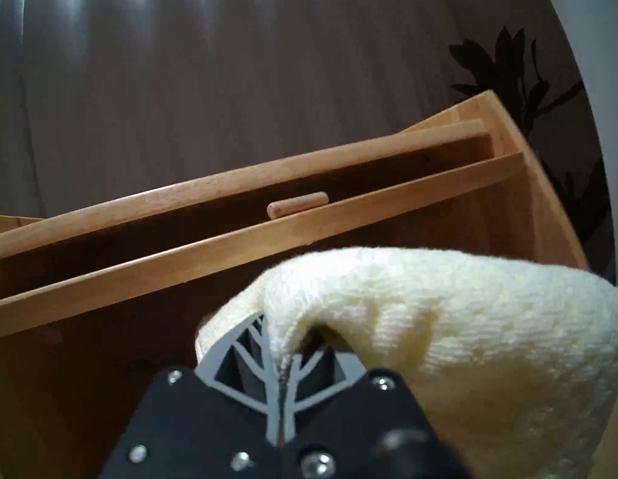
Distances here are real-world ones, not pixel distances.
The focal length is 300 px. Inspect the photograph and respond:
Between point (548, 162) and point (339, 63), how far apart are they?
3.539 feet

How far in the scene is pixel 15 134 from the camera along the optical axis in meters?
0.758

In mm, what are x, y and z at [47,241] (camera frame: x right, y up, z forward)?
(-146, -2, 143)

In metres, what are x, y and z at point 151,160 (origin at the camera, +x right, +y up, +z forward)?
(-0.515, 0.261, 0.919)

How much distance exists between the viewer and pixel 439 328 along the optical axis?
9.7cm

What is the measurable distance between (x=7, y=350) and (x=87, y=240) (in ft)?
0.269

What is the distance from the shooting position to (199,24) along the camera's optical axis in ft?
3.257

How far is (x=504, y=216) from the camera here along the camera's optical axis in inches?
9.82

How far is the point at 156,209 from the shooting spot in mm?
164

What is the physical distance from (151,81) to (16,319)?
108.1 cm

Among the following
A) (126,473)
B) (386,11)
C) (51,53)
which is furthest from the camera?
(386,11)

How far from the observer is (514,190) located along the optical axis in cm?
23.4

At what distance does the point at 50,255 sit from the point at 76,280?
5.8cm

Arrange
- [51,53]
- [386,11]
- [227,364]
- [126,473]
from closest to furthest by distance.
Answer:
[126,473]
[227,364]
[51,53]
[386,11]

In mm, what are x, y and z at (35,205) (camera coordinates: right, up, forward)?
(-851, 105, 782)

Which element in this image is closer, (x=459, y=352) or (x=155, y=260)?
(x=459, y=352)

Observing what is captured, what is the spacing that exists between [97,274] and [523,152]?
29.7 cm

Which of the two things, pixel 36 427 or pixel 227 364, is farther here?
pixel 36 427

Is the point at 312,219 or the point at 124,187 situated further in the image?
the point at 124,187

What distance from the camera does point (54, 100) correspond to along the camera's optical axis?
0.810m

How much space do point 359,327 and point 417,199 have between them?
0.112 m

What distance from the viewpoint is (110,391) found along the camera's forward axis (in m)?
0.248

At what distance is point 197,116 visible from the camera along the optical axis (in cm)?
97.7
